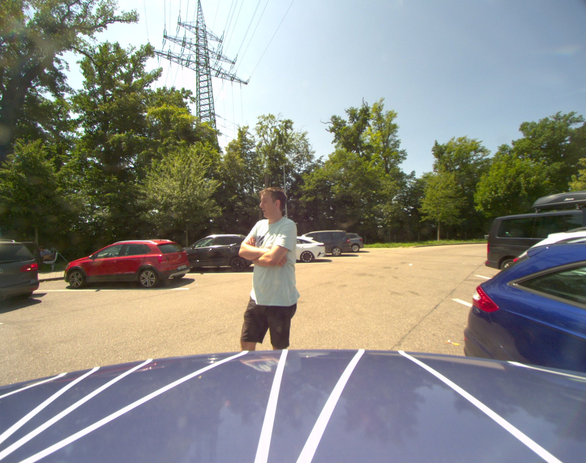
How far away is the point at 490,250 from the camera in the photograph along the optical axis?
7.20 meters

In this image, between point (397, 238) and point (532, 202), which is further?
point (397, 238)

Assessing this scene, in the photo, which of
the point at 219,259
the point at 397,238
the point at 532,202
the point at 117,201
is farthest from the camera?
the point at 397,238

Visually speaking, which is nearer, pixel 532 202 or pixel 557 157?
pixel 532 202

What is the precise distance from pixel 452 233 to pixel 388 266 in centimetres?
3384

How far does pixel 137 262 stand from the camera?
21.9 ft

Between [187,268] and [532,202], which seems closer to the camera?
[187,268]

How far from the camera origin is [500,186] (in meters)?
25.1

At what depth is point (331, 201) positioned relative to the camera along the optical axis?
2737cm

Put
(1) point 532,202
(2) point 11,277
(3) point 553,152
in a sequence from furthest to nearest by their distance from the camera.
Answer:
(3) point 553,152 > (1) point 532,202 > (2) point 11,277

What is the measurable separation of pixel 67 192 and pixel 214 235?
1151cm

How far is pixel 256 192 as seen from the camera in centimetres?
2921

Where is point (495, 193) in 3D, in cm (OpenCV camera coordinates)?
(2175, -409, 2516)

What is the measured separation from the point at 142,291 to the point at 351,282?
21.8 feet

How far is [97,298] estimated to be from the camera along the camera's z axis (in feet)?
20.5

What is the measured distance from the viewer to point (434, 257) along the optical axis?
1375cm

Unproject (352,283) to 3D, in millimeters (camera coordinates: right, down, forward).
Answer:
(1943, 1706, 7375)

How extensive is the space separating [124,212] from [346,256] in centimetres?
1963

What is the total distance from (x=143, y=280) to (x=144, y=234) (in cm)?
1601

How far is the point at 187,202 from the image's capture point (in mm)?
15522

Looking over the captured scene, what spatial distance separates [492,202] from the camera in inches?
1026

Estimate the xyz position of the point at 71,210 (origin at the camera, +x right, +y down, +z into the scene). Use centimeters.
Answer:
(-1271, -123, 1256)

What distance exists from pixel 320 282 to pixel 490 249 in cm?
541
